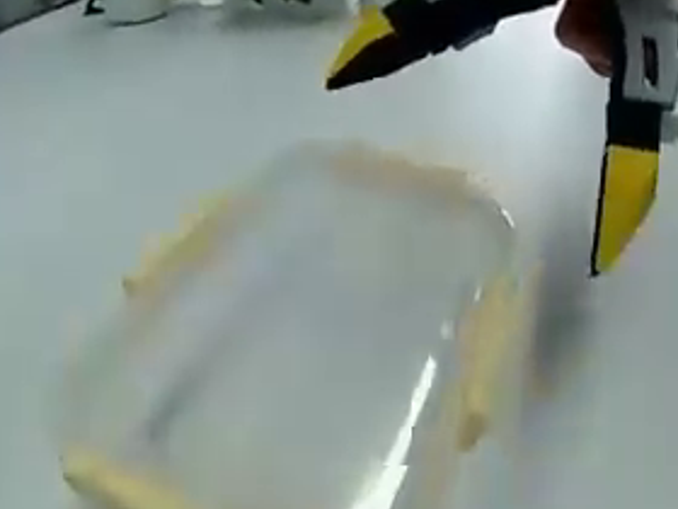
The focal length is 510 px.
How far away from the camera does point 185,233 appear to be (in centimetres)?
29.1

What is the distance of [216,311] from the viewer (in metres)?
0.24

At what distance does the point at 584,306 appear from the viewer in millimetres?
272

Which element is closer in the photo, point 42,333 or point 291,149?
point 42,333

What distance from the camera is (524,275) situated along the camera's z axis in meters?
0.29

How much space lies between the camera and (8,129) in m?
0.42

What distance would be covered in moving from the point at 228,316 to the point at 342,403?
0.07 m

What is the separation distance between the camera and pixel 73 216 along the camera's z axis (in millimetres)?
304

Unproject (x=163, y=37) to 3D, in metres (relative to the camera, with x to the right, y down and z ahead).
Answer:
(-0.226, -0.311, 0.644)

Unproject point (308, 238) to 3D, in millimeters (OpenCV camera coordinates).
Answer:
(-17, -9, 294)

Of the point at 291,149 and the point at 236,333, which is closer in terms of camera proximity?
the point at 236,333

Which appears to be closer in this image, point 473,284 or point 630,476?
point 630,476

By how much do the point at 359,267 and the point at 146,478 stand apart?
0.508 feet

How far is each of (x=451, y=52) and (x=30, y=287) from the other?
0.57 meters

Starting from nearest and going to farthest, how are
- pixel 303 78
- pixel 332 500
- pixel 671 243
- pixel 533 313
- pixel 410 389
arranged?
pixel 332 500
pixel 410 389
pixel 533 313
pixel 671 243
pixel 303 78

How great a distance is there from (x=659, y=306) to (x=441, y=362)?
0.17 metres

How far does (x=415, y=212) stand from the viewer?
324mm

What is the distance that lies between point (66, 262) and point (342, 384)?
174 mm

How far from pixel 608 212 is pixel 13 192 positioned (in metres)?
0.37

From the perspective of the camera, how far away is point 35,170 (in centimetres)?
35.3

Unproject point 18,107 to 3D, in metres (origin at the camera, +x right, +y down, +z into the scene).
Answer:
(-0.335, -0.177, 0.468)

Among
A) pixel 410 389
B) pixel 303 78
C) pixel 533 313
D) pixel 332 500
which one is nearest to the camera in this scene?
pixel 332 500

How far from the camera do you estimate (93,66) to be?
556 mm
